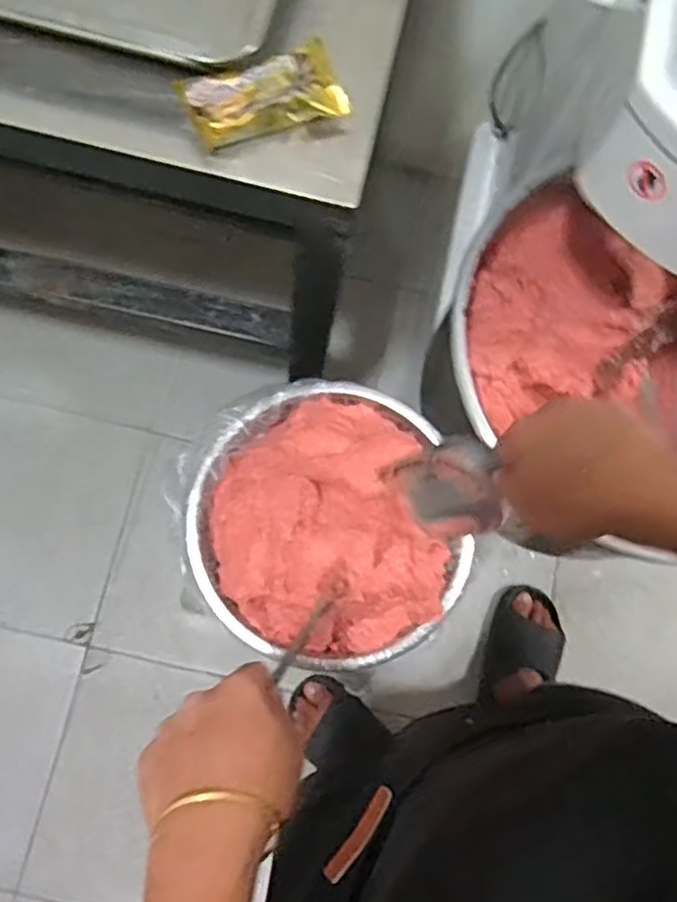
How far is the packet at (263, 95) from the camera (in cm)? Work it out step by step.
Endpoints: (191, 122), (335, 76)
True span ≈ 12.0 cm
Apparent span = sqrt((335 - 191)^2 + (122 - 76)^2) = 151 px
Focal length ≈ 710 px
Depth = focal length * true span / apparent span = 710 * 12.0 / 151 = 56.4 cm
